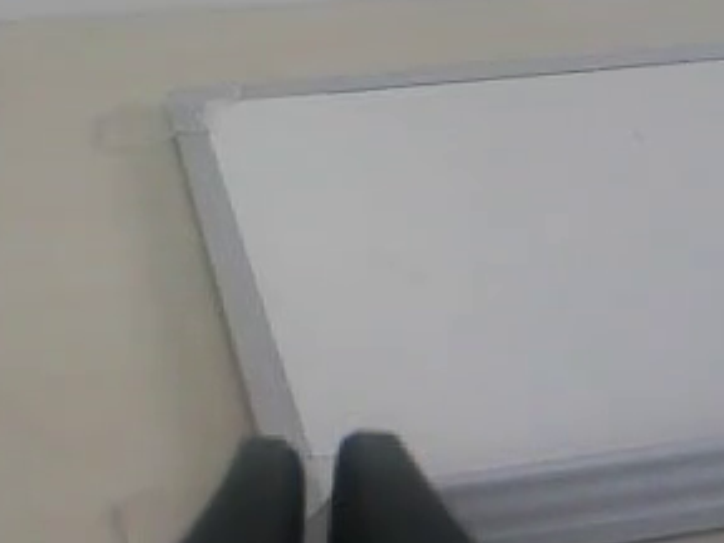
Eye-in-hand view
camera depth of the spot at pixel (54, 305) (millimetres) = 449
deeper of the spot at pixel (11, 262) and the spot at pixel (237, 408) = spot at pixel (11, 262)
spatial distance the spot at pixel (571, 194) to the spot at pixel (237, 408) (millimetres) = 188
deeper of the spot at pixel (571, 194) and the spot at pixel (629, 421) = spot at pixel (571, 194)
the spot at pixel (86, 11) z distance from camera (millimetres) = 659
